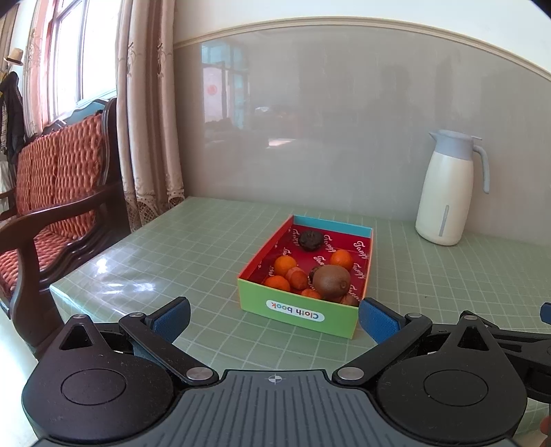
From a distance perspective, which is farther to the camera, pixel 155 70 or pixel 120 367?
pixel 155 70

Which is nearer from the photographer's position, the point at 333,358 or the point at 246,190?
the point at 333,358

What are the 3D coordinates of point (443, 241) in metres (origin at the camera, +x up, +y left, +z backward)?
(-0.010, -0.385, -0.502)

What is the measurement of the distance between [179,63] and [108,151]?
0.39m

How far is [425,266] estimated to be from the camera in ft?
1.45

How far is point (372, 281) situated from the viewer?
16.24 inches

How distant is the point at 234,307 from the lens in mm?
357

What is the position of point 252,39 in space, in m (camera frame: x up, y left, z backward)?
(0.561, 0.065, -0.569)

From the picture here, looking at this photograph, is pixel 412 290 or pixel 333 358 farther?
pixel 412 290

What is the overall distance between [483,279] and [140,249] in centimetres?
71.2

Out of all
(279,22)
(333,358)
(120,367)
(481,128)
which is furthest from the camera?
(279,22)

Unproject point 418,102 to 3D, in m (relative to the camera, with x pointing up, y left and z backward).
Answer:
(0.336, -0.356, -0.504)

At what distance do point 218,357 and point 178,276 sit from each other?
0.631 feet

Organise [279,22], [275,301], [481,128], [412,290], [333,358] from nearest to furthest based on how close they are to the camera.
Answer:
[333,358], [275,301], [412,290], [481,128], [279,22]

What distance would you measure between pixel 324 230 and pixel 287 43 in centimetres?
51.6

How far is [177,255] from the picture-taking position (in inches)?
18.78

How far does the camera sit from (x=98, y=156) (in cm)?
72.7

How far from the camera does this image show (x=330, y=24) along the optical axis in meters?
0.49

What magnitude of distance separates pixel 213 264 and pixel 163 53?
658 millimetres

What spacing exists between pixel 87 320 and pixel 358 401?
3.77 inches

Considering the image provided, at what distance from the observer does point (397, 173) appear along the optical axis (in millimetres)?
601

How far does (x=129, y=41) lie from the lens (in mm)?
513

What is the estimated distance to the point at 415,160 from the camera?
0.57 metres
